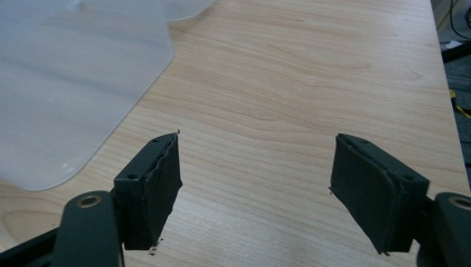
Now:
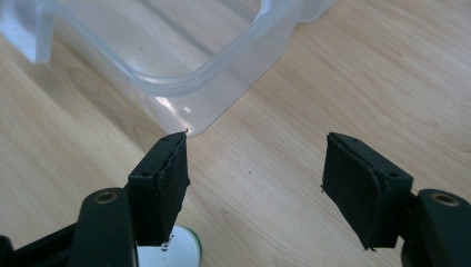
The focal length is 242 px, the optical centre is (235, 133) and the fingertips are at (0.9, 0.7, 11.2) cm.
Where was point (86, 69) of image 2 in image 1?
out of view
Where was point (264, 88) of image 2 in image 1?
[159, 95]
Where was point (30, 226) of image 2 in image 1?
out of view
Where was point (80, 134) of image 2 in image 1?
out of view
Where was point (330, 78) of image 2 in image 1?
[234, 61]
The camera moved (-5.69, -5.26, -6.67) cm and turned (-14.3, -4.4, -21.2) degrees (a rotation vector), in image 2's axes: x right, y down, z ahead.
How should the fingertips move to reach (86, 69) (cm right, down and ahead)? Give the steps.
In image 1: out of view, so can't triangulate
Estimated depth: about 25.1 cm
Right of the camera: about -15.6 cm
Down from the camera: about -6.7 cm
From the fingertips = (right, down, depth) - fingertips = (-15.6, -6.7, 25.1) - (0.9, 0.7, 11.2) = (-16.5, -7.4, 13.9) cm
Is that point where the fingertips would close? no
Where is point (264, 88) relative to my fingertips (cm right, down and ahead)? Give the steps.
In image 1: (159, 95)
Lens distortion: small
Without the rotation = (159, 95) rotated by (14.3, 4.4, 21.2) degrees = (205, 8)
Shift in y = 8 - 88 = -80 px
Pixels from centre = 8 - 133 = -125 px
Depth = (focal length * move down - pixels from centre * move ahead) / shift = (242 * (-5.26) - (-125) * (-6.67)) / (-80) = (-1272.92 - 833.75) / (-80) = -2106.67 / (-80) = 26.3 cm
Right of the camera = (x - centre x) * depth / focal length = (264 - 235) * 26.3 / 242 = 3.2 cm
Down from the camera = (y - centre y) * depth / focal length = (88 - 133) * 26.3 / 242 = -4.9 cm
From the fingertips = (right, down, depth) - fingertips = (3.2, -4.9, 26.3) - (0.9, 0.7, 11.2) = (2.3, -5.6, 15.1) cm
Is that point where the fingertips would close? no
